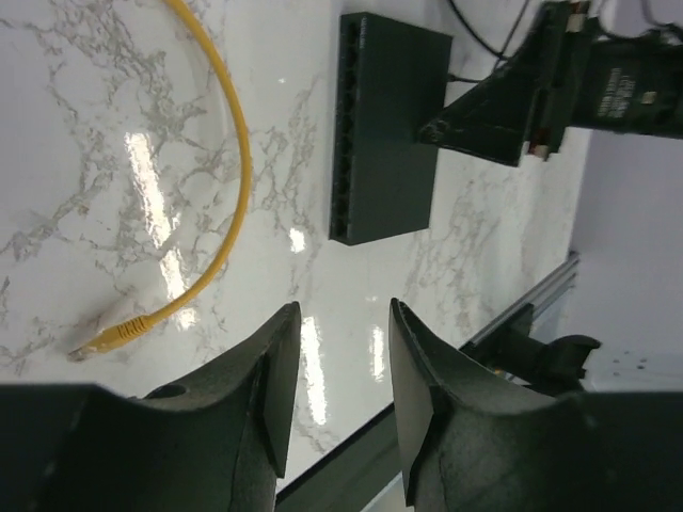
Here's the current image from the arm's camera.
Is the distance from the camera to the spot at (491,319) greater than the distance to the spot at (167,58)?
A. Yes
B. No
A
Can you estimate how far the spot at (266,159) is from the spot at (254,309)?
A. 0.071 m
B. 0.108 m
B
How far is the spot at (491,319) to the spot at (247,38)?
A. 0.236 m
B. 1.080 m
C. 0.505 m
C
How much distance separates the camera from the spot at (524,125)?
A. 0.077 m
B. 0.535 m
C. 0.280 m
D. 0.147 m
C
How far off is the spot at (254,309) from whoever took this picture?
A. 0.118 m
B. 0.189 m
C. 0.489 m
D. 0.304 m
D
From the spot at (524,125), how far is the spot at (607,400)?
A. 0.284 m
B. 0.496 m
A
